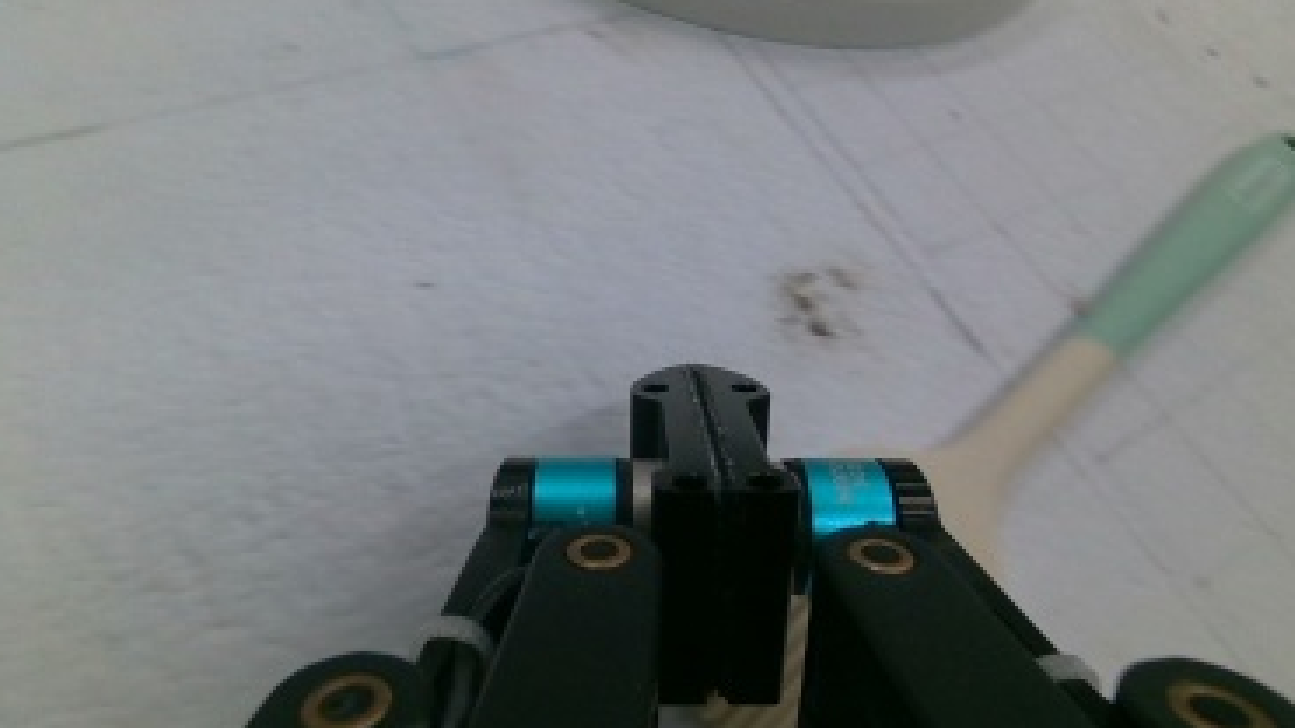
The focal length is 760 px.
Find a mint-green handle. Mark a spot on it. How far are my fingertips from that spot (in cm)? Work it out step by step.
Where the fingertips would meet: at (685, 448), depth ≈ 11.4 cm
Mint-green handle: at (1240, 197), depth ≈ 17.6 cm
Ahead = object depth - fingertip depth = 17.6 - 11.4 = 6.2 cm
Right of the fingertips ≈ 13.5 cm
Down from the fingertips ≈ -5.4 cm
Straight-line distance = sqrt(ahead^2 + right^2 + down^2) = sqrt(6.2^2 + 13.5^2 + (-5.4)^2) = 15.8 cm
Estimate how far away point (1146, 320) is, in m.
0.15
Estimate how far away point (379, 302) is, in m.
0.12
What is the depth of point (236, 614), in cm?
9.3
